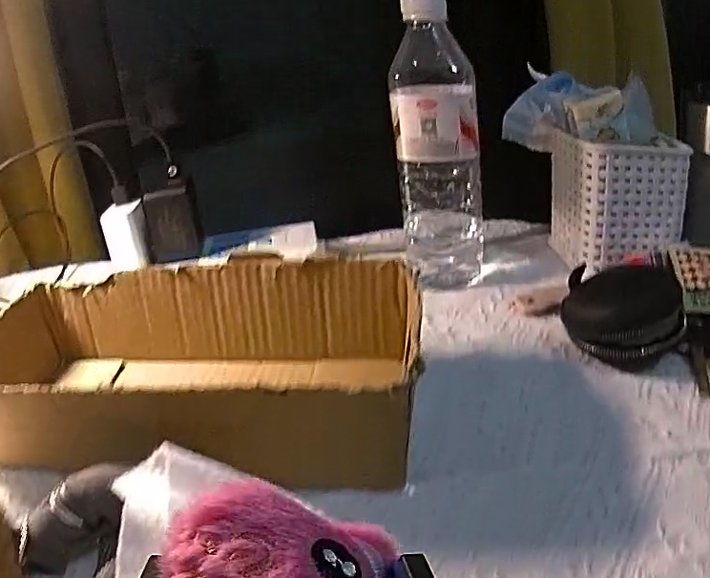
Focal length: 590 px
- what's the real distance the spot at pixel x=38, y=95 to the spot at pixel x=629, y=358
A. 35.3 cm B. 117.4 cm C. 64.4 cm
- C
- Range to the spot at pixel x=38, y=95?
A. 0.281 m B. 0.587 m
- B
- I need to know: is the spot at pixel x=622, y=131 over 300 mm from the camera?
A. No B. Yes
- B
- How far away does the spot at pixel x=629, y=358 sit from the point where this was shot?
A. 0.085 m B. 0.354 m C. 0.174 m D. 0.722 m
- B
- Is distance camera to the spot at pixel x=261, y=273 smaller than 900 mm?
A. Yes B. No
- A
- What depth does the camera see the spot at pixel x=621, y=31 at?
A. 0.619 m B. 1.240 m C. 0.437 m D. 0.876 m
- D
